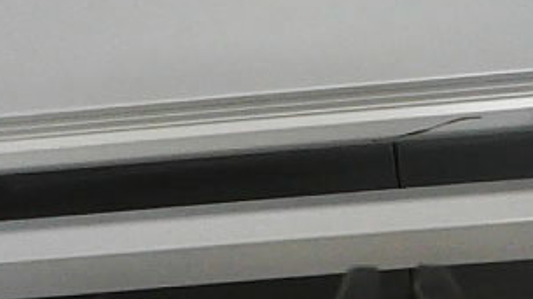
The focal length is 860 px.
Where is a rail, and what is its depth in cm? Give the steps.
Position in the image: (395, 114)
Edge pixels: (392, 81), (396, 135)
Apparent span = √((396 - 392)² + (135 - 81)²) = 54 px
Physical span ≈ 1.6 cm
Distance from the camera = focal length · physical span / apparent span = 860 · 1.6 / 54 = 25.5 cm
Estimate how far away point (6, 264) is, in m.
0.268
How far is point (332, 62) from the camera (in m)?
0.242
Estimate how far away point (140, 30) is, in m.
0.237
